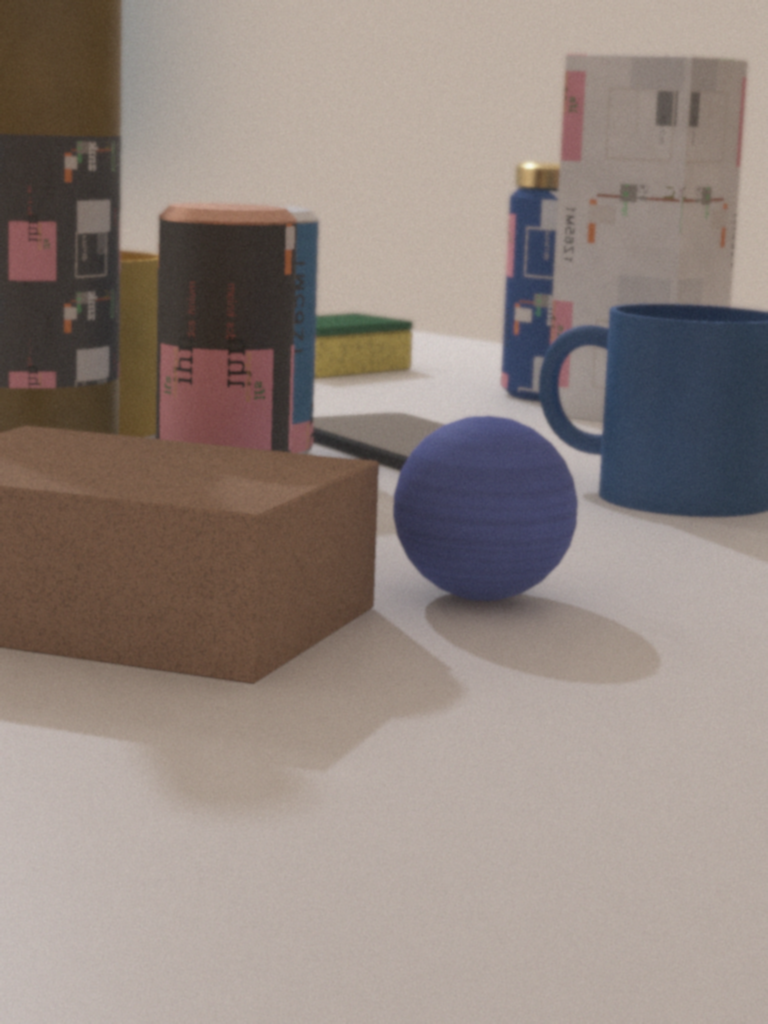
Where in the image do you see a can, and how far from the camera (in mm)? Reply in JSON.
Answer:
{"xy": [226, 325], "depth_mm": 743}

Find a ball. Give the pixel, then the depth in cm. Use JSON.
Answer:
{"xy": [485, 508], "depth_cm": 68.2}

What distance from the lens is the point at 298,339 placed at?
3.151 ft

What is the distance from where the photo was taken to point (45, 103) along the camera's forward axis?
891 mm

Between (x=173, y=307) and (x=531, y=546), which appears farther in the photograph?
(x=173, y=307)

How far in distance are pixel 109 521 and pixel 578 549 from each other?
254 mm

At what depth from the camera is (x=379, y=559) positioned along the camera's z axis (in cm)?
77.7

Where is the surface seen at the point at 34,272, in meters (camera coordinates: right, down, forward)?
(-0.160, -0.109, 0.905)

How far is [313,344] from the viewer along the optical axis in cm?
97.5

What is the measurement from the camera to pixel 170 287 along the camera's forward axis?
0.749m

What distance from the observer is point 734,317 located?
3.054 ft

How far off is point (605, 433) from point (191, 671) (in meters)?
0.345

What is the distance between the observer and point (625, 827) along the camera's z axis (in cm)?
49.8

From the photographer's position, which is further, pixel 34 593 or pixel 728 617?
pixel 728 617

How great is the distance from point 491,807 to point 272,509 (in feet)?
0.453

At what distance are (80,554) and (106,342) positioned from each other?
1.096 ft

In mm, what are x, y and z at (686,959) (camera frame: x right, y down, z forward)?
(64, 95, 422)

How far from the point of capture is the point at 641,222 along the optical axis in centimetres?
109.6

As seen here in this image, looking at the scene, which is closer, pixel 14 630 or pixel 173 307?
pixel 14 630
